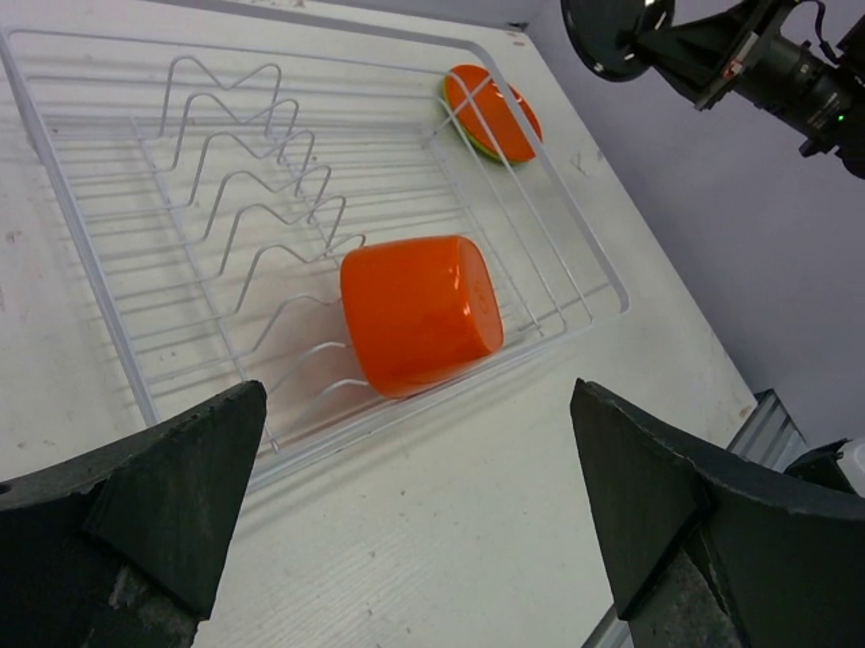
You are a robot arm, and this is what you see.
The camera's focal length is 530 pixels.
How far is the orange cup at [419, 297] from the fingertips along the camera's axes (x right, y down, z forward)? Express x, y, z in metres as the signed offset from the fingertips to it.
[-0.006, -0.044, 0.192]
